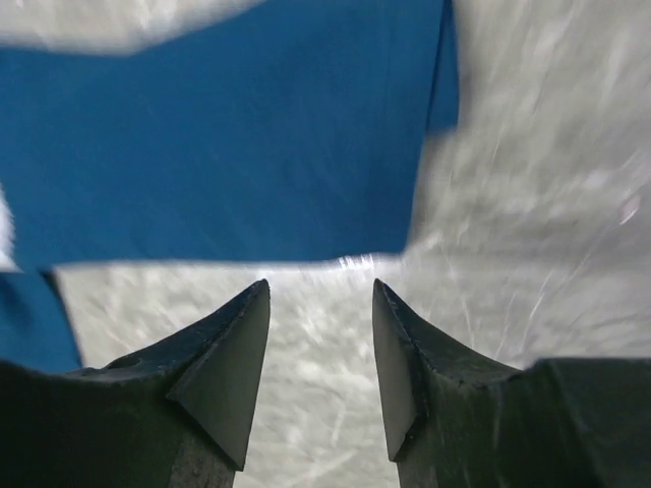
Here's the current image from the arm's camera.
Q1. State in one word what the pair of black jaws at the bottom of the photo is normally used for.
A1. Gripping

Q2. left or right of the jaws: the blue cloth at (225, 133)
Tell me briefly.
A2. The blue cloth at (225, 133)? left.

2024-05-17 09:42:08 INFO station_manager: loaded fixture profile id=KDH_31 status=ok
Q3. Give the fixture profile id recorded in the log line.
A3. KDH_31

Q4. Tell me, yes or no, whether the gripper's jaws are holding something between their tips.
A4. No, they're empty.

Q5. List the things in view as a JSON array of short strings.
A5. ["blue cloth", "black gripper jaws", "mottled grey surface"]

